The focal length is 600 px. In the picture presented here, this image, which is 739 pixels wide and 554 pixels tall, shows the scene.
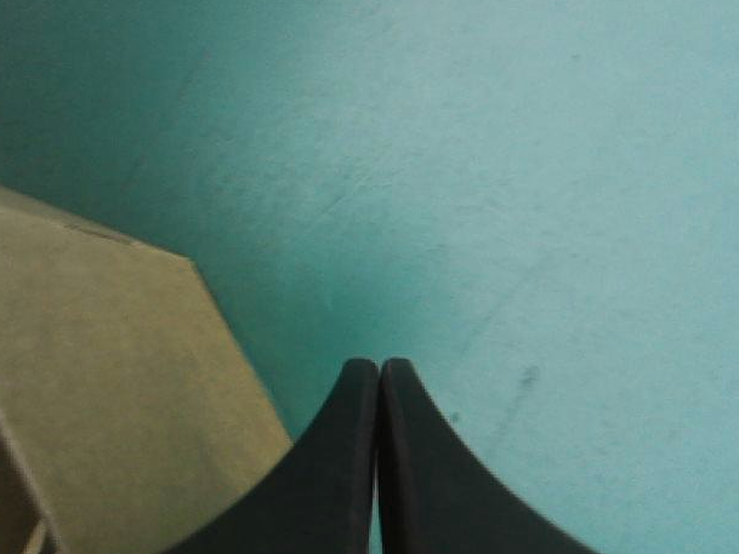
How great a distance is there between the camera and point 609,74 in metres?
0.261

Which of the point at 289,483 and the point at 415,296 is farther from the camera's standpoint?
the point at 415,296

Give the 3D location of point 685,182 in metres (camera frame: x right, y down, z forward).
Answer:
(0.139, -0.042, 0.265)

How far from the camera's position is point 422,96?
259 mm

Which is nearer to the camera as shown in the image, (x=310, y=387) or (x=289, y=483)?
(x=289, y=483)

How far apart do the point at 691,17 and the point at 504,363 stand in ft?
0.570

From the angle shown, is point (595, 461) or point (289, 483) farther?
point (595, 461)

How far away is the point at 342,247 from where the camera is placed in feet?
0.862

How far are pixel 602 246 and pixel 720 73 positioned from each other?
0.093 meters

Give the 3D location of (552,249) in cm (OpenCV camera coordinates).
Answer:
(8.1, -1.2, 26.5)

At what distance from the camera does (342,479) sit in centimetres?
7.8

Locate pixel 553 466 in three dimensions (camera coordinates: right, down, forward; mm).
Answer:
(81, 83, 271)

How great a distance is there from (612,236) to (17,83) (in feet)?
0.870

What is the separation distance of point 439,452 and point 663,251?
0.220 m

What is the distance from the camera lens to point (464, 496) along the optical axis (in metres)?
0.075

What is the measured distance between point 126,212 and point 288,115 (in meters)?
0.081

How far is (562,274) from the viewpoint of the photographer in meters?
0.266

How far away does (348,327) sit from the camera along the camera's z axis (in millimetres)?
265

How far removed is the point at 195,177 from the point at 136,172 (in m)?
0.025

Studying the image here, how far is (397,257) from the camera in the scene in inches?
10.38

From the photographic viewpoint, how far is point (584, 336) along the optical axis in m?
0.268
